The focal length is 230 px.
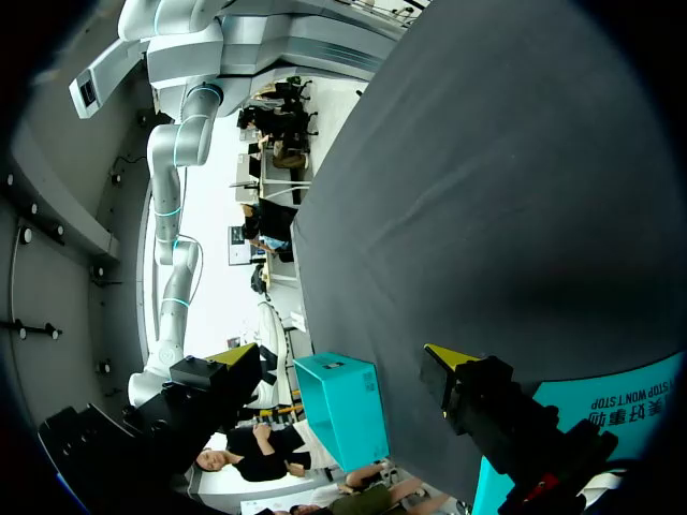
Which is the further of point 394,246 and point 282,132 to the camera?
point 282,132

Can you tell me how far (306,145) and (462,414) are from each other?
3756 millimetres

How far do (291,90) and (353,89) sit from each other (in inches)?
76.88

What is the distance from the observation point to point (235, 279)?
299.1 centimetres

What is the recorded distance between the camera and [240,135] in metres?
3.47

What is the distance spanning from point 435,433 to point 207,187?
3974mm

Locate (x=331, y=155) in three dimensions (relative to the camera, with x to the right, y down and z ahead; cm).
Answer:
(-3.3, -34.2, 66.2)

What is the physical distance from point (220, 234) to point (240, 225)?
1.138 ft

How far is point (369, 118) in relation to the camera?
45.2 cm

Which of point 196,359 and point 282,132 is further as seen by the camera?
point 282,132

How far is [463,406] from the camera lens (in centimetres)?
5.3

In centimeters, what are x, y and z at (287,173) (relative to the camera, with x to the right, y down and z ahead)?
(-90.1, -148.0, 347.1)

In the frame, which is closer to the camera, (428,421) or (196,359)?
(196,359)

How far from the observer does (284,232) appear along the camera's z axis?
2323 millimetres

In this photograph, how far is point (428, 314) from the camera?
35.6cm

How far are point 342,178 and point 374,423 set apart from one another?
0.67m

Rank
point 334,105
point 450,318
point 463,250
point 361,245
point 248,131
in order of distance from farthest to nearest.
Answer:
point 248,131 > point 334,105 > point 361,245 > point 450,318 > point 463,250

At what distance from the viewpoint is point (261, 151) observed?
314.3 centimetres

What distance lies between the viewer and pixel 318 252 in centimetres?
83.6

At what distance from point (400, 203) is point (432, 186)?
0.08m

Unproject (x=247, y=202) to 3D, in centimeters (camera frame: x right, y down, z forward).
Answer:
(-147.0, -94.5, 323.9)

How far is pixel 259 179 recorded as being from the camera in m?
3.16

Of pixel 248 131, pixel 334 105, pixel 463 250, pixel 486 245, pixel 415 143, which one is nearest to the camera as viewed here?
pixel 486 245
